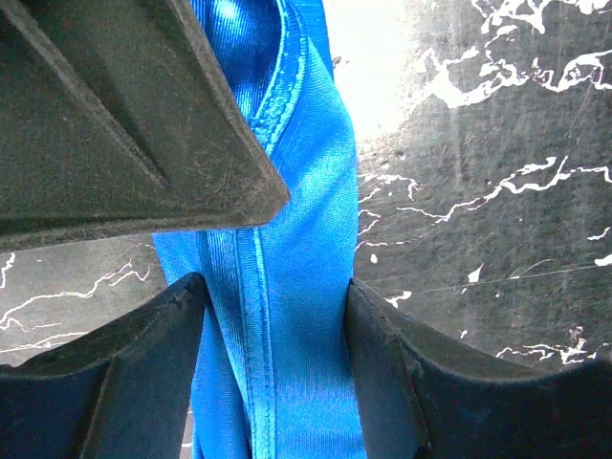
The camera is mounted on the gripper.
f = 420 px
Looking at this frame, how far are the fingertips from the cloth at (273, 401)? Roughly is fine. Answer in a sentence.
Measured at the fingertips, my distance to the cloth at (273, 401) is 4 centimetres.

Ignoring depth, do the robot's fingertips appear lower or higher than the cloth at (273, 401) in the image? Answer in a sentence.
In the image, the robot's fingertips appear higher than the cloth at (273, 401).

